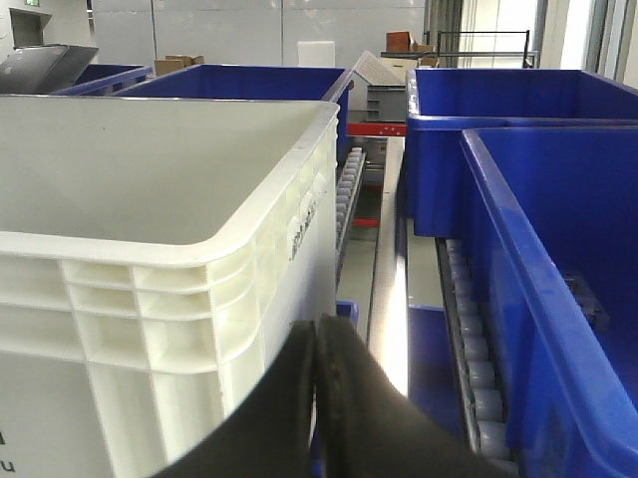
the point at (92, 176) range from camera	0.498 m.
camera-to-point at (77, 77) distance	1.067 m.
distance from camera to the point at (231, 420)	0.077 m.
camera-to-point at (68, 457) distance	0.244 m.
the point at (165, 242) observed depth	0.510 m.
